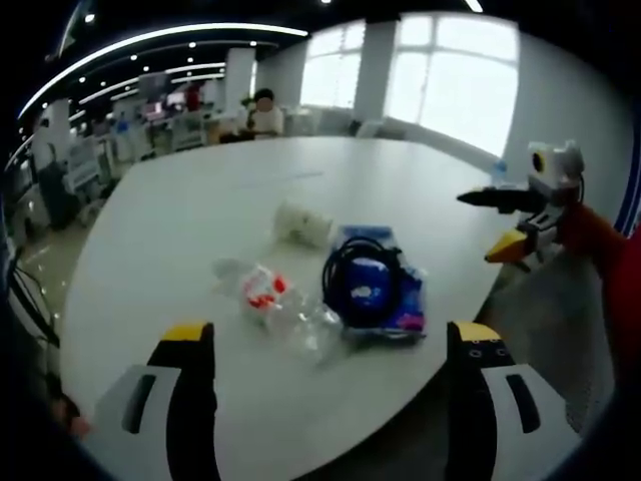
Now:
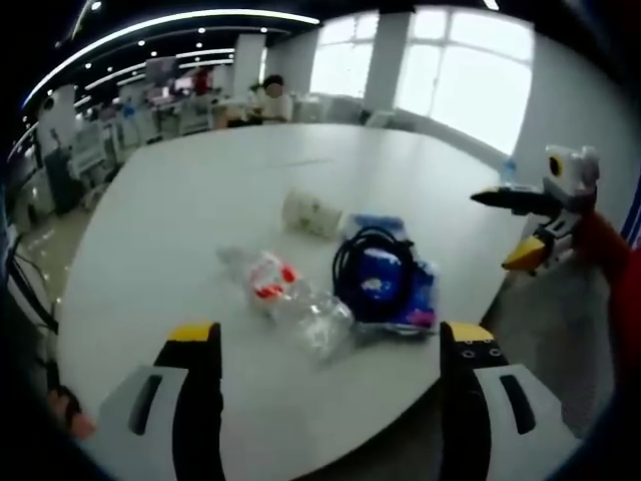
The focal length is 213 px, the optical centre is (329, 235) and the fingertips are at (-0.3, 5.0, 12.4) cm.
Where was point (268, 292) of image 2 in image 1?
[260, 301]
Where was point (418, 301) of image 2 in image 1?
[407, 305]
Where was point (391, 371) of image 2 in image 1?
[383, 373]
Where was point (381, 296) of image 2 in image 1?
[370, 302]
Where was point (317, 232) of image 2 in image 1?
[308, 243]
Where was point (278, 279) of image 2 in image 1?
[270, 289]
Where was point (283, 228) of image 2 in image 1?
[275, 240]
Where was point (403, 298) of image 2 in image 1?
[392, 303]
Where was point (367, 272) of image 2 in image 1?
[356, 280]
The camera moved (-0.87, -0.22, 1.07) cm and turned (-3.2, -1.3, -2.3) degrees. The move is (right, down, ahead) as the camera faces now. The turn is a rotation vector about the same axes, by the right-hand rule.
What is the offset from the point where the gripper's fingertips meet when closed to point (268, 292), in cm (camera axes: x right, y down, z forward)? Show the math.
Same point in image 1: (260, 301)
Lens distortion: small
With the camera's turn undone = (260, 301) rotated by (3.2, 1.3, 2.3) degrees = (264, 285)
Shift in y = 285 - 292 = -7 px, too small to triangulate
Estimated depth ≈ 18.9 cm
Right of the camera ≈ -5.7 cm
Down from the camera ≈ 5.3 cm
Offset = (right, down, depth) - fingertips = (-5.7, 5.3, 18.9) - (-0.3, 5.0, 12.4) = (-5.4, 0.3, 6.5) cm
Between the fingers? no
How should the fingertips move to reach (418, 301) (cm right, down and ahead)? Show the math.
Same point in image 1: (407, 305)
Lens distortion: small
With the camera's turn undone = (407, 305) rotated by (3.2, 1.3, 2.3) degrees = (409, 296)
Shift in x = 409 - 418 = -9 px, too small to triangulate
Estimated depth ≈ 23.3 cm
Right of the camera ≈ 10.8 cm
Down from the camera ≈ 7.9 cm
Offset = (right, down, depth) - fingertips = (10.8, 7.9, 23.3) - (-0.3, 5.0, 12.4) = (11.1, 2.9, 10.9) cm
Between the fingers? no
